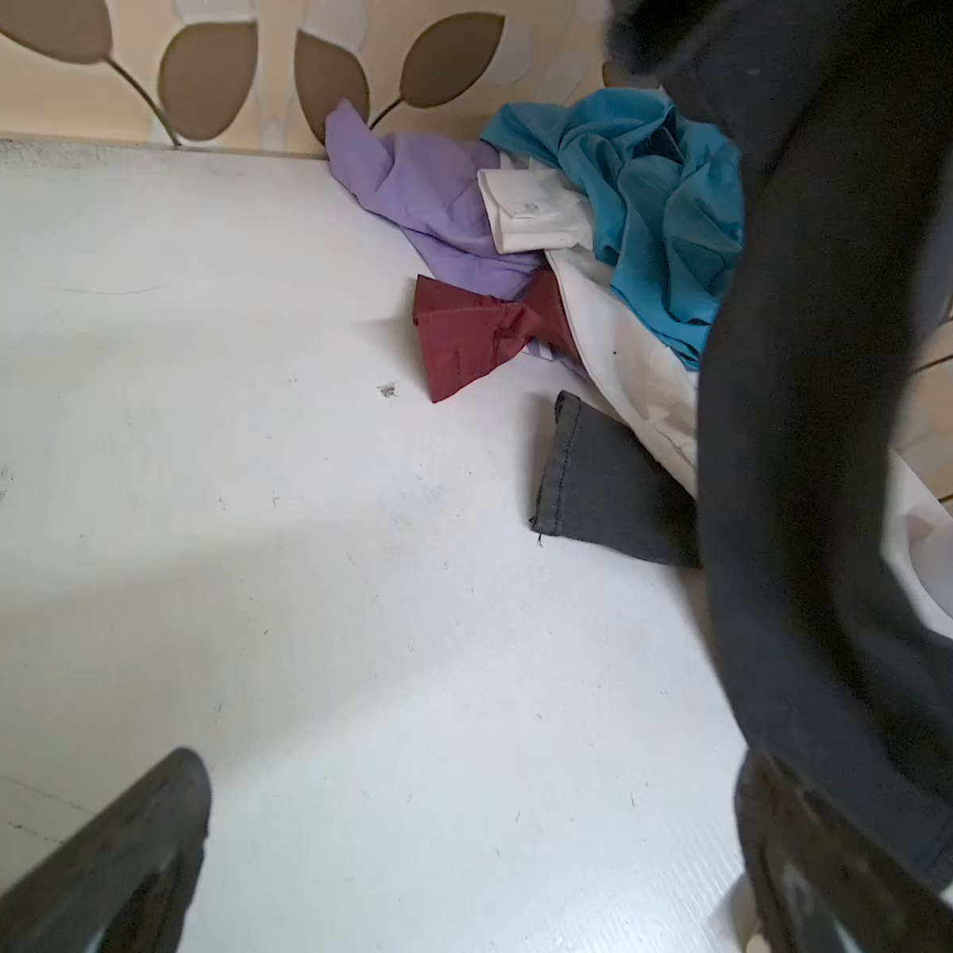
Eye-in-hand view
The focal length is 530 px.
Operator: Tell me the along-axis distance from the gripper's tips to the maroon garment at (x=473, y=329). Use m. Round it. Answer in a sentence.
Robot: Only counting the approach direction, the maroon garment at (x=473, y=329) is forward of the fingertip plane by 0.38 m.
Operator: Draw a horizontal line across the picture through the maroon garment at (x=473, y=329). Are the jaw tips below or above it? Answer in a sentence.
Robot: In the picture, the jaw tips are below the maroon garment at (x=473, y=329).
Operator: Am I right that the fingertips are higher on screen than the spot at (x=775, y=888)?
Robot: Yes.
